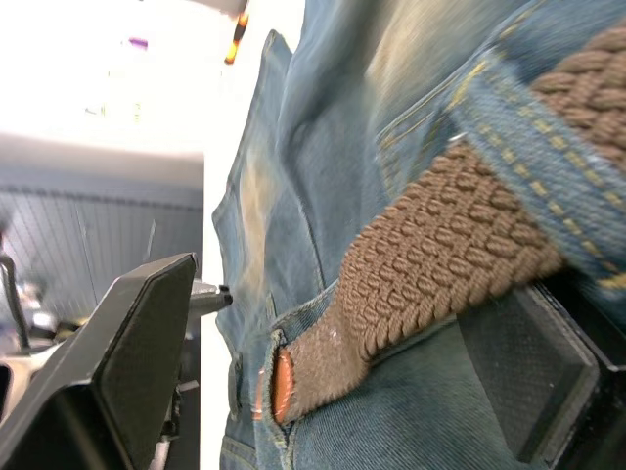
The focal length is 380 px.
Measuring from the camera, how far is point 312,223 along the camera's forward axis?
20.8 cm

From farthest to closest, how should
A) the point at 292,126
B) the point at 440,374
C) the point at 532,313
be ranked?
the point at 292,126 → the point at 440,374 → the point at 532,313

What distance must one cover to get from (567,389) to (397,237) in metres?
0.04

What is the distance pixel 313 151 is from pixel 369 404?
0.14 metres

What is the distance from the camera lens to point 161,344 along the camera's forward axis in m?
0.08

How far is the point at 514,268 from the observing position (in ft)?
0.21

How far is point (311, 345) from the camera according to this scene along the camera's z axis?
13.3 cm

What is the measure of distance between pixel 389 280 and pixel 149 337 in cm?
5.4

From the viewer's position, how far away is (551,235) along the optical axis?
0.197ft

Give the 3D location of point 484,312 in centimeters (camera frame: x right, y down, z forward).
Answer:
(3.6, 1.6, 7.7)

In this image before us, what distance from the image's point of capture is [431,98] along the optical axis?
12.5 centimetres

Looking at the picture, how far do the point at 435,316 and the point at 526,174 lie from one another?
3.2 cm

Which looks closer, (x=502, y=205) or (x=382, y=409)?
(x=502, y=205)

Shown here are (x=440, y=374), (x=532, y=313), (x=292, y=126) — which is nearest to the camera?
(x=532, y=313)

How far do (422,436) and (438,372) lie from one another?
1.8 centimetres

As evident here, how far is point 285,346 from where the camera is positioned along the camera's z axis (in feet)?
0.54

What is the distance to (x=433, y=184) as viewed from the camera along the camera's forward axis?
8.0 centimetres

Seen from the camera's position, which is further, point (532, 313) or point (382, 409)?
point (382, 409)

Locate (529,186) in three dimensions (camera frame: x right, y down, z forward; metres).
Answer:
(0.037, -0.008, 0.063)

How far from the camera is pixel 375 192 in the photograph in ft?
0.50

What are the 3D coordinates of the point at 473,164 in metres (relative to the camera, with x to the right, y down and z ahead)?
(0.032, -0.013, 0.073)

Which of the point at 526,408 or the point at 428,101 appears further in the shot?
the point at 428,101

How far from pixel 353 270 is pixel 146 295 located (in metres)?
0.06
